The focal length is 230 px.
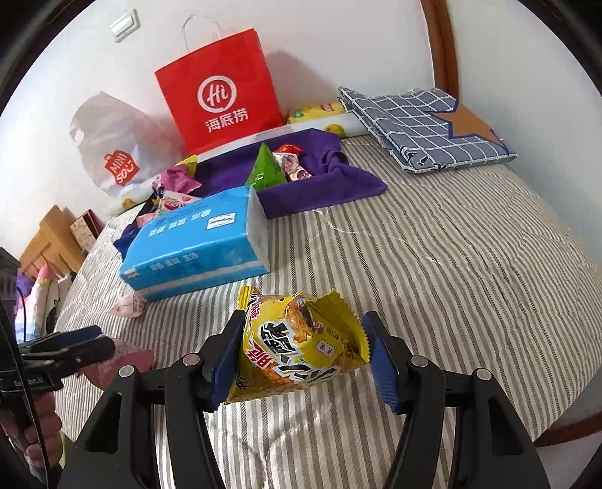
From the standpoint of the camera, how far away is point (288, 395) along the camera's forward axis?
5.36 inches

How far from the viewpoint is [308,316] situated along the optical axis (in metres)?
0.081

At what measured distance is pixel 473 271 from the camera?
16.5 cm

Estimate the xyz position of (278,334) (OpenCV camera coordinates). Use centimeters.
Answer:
(-1.0, 2.9, 8.2)

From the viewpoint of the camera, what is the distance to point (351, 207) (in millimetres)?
257

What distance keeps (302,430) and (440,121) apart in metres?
0.508

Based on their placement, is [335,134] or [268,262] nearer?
[268,262]

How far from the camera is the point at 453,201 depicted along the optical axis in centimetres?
23.2

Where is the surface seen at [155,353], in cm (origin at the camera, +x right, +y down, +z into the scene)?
(-14.4, 9.3, 17.4)

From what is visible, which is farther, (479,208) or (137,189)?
(137,189)

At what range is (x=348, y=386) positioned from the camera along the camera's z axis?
5.25 inches

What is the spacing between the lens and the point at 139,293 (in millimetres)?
205

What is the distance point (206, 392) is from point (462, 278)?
195mm

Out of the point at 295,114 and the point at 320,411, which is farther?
the point at 295,114

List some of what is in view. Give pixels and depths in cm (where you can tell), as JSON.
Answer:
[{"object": "red paper bag", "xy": [218, 98], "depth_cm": 36.6}, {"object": "green pyramid packet", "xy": [265, 171], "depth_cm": 27.2}, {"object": "folded grey checked cloth", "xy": [425, 128], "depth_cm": 32.4}, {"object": "wooden bedside table", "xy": [49, 241]}, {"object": "yellow snack packet", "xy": [297, 346], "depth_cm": 8.0}]

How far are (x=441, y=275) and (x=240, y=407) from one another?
18.8 cm

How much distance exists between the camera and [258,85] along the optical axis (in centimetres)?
35.7

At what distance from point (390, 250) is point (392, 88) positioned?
0.545m
